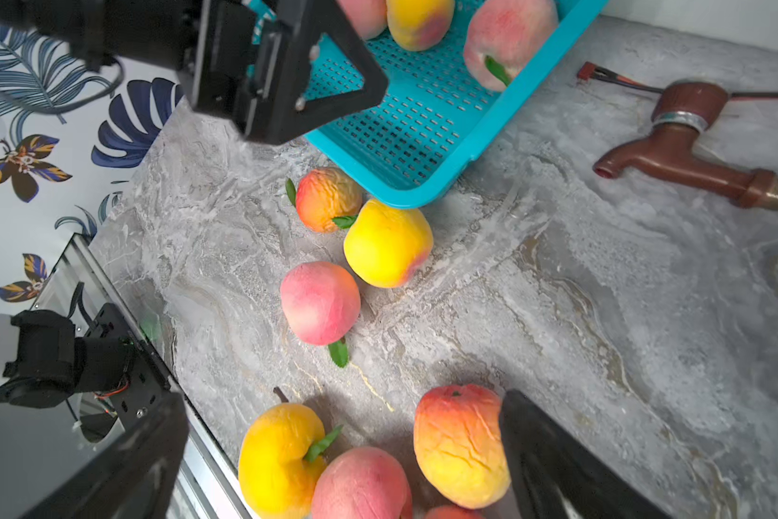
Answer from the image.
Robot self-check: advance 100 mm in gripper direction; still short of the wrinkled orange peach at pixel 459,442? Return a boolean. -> false
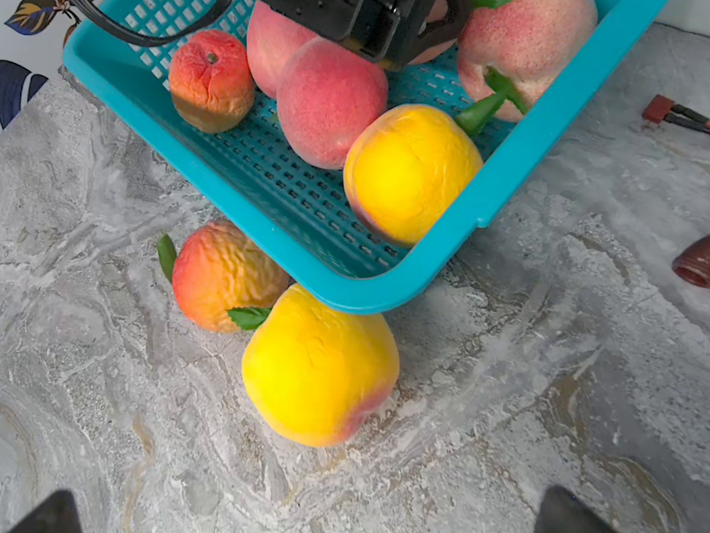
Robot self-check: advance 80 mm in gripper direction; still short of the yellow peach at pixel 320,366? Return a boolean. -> true
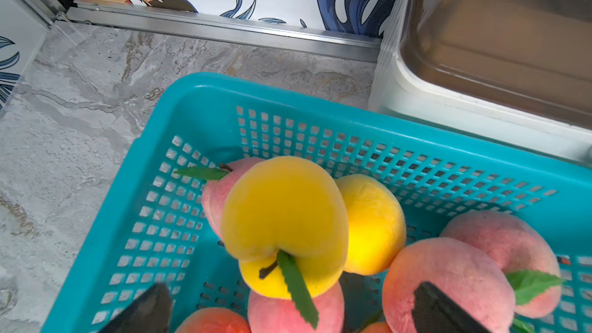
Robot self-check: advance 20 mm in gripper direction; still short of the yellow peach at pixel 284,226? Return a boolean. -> true
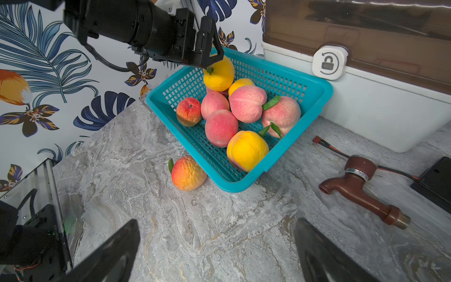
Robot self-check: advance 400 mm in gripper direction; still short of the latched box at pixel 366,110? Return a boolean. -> false
